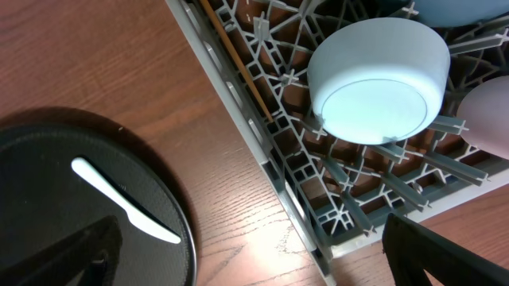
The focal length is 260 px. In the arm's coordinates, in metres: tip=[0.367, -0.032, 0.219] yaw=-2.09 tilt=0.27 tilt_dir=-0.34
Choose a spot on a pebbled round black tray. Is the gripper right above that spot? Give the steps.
Pebbled round black tray: at (52, 203)
Where the gripper would land: (260, 158)
Offset right in the picture ≈ -0.288 m
Offset up in the picture ≈ -0.093 m
Picture right, in the arm's axes = (cos(yaw), sin(yaw)) = (cos(-2.09), sin(-2.09)) = (-0.496, -0.868)
Picture up, in the arm's axes = (-sin(yaw), cos(yaw)) = (0.868, -0.496)
Move = offset right * picture right + offset up * picture up = -0.288 * (-0.496, -0.868) + (-0.093) * (0.868, -0.496) = (0.062, 0.296) m
Target = tip + move = (0.367, -0.032) + (0.062, 0.296) = (0.429, 0.264) m
Distance to move = sqrt(0.062^2 + 0.296^2) = 0.302 m
Lined up (within 0.02 m)? 0.302 >= 0.02, so no
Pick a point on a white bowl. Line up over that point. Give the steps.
White bowl: at (380, 62)
Where the gripper would land: (260, 158)
Offset right in the picture ≈ 0.086 m
Offset up in the picture ≈ 0.078 m
Picture right, in the arm's axes = (cos(yaw), sin(yaw)) = (cos(-2.09), sin(-2.09)) = (-0.496, -0.868)
Picture up, in the arm's axes = (-sin(yaw), cos(yaw)) = (0.868, -0.496)
Move = offset right * picture right + offset up * picture up = 0.086 * (-0.496, -0.868) + 0.078 * (0.868, -0.496) = (0.025, -0.113) m
Target = tip + move = (0.367, -0.032) + (0.025, -0.113) = (0.392, -0.145) m
Distance to move = sqrt(0.025^2 + (-0.113)^2) = 0.116 m
Lined up to begin with (within 0.02 m)? 0.116 >= 0.02, so no
